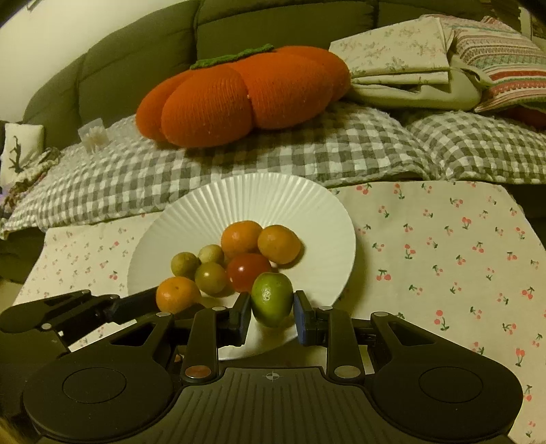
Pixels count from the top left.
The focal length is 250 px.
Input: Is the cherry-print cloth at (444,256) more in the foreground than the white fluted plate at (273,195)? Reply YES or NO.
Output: YES.
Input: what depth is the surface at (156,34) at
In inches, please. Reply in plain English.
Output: It's about 24.1 inches away.
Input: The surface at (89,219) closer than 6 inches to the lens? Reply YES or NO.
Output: NO.
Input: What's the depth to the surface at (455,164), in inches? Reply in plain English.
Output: I'd estimate 10.4 inches.
